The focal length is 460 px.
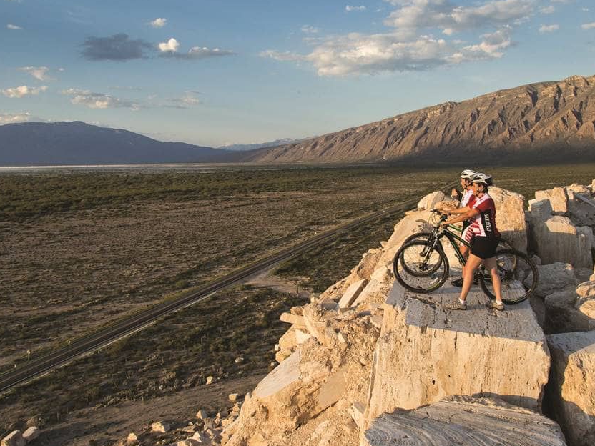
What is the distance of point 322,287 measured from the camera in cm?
1923

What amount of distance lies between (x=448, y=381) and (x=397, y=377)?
62cm

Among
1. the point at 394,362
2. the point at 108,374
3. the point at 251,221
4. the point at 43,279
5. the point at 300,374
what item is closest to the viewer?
the point at 394,362

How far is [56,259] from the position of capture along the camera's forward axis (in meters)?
27.0

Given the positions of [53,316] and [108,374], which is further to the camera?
[53,316]

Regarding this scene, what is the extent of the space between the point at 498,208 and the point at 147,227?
3178cm

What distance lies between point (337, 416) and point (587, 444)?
307 centimetres

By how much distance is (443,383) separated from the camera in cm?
566

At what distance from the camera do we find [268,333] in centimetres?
1476

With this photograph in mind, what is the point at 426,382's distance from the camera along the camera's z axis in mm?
5715

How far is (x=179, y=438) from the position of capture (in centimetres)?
945

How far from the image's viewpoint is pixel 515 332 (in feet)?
18.6

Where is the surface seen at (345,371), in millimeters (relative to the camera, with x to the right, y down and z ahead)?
(734, 2210, 6951)

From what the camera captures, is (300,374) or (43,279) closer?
(300,374)

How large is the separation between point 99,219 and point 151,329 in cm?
2896

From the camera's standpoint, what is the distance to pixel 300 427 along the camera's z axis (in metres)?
6.92

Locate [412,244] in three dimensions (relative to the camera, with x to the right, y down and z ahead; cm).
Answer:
(197, 36, 772)

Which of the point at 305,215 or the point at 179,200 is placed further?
the point at 179,200

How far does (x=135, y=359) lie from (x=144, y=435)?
13.3 ft

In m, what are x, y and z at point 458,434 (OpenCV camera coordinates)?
(1.58, 2.07, 4.51)

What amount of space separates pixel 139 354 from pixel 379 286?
792 cm

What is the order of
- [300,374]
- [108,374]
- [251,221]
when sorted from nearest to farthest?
[300,374] < [108,374] < [251,221]

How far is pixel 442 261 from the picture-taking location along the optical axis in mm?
7663
